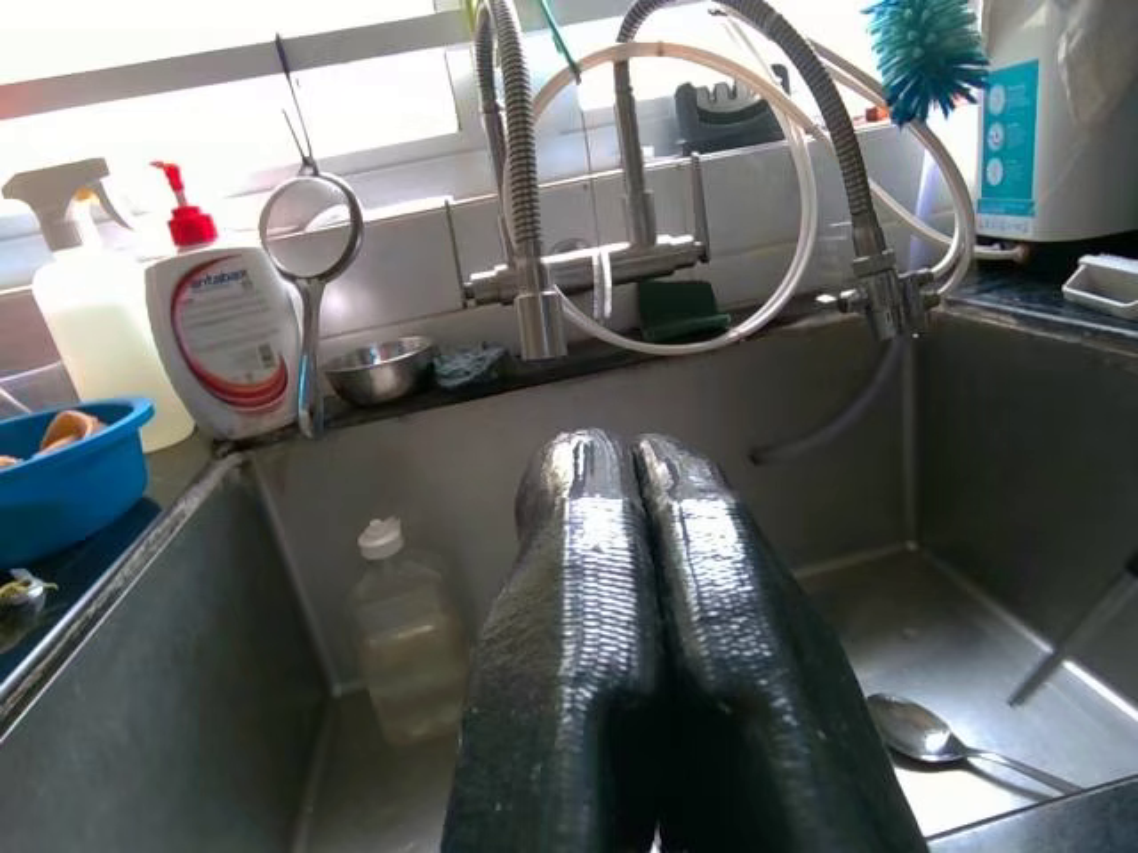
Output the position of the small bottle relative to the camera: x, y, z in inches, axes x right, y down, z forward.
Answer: (-4.6, 5.8, 19.6)
